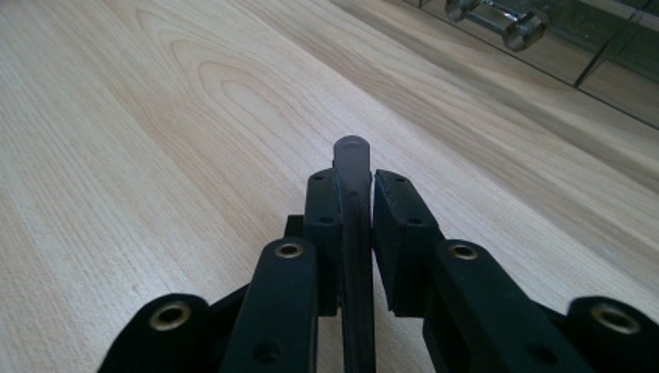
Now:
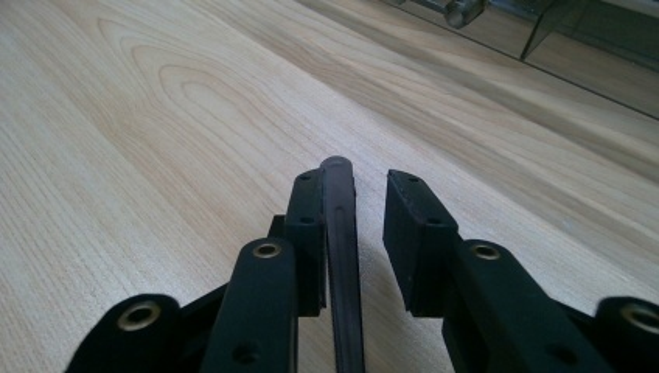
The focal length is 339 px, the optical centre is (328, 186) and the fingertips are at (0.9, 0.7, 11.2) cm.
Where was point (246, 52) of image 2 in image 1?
[286, 54]
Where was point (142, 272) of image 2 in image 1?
[184, 271]
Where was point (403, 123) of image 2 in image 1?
[444, 138]
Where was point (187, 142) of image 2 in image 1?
[227, 141]
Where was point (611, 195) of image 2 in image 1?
[654, 226]
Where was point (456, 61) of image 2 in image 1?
[496, 78]
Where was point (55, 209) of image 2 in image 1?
[96, 200]
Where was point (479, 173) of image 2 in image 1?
[520, 194]
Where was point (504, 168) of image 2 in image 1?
[545, 191]
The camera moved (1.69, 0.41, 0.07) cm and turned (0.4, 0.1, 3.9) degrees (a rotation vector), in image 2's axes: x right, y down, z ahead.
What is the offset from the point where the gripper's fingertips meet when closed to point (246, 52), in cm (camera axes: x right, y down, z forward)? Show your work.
Match in image 1: (286, 54)
Lens distortion: small
With the camera's turn undone = (286, 54) rotated by (-0.4, -0.1, -3.9) degrees = (277, 60)
Shift in x = 277 − 246 = 31 px
Pixels from centre = 277 − 328 = -51 px
Depth = (focal length × move right − pixels from centre × move ahead) ÷ shift = (339 × 1.69 − (-51) × 0.07) ÷ 31 = (572.91 − (-3.57)) ÷ 31 = 576.48 ÷ 31 = 18.6 cm
Right of the camera = (x − centre x) × depth ÷ focal length = (246 − 328) × 18.6 ÷ 339 = -4.5 cm
Down from the camera = (y − centre y) × depth ÷ focal length = (52 − 186) × 18.6 ÷ 339 = -7.4 cm
Offset = (right, down, depth) − fingertips = (-4.5, -7.4, 18.6) − (0.9, 0.7, 11.2) = (-5.4, -8.1, 7.4) cm
If I closed now, would that point be between the fingertips? no
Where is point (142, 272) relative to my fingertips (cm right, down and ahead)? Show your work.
Match in image 1: (184, 271)
Lens distortion: small
With the camera's turn undone = (184, 271) rotated by (-0.4, -0.1, -3.9) degrees = (189, 283)
Shift in x = 189 − 142 = 47 px
Pixels from centre = 189 − 328 = -139 px
Depth = (focal length × move right − pixels from centre × move ahead) ÷ shift = (339 × 1.69 − (-139) × 0.07) ÷ 47 = (572.91 − (-9.73)) ÷ 47 = 582.64 ÷ 47 = 12.4 cm
Right of the camera = (x − centre x) × depth ÷ focal length = (142 − 328) × 12.4 ÷ 339 = -6.8 cm
Down from the camera = (y − centre y) × depth ÷ focal length = (272 − 186) × 12.4 ÷ 339 = 3.1 cm
Offset = (right, down, depth) − fingertips = (-6.8, 3.1, 12.4) − (0.9, 0.7, 11.2) = (-7.7, 2.4, 1.2) cm
If I closed now, would that point be between the fingertips? no
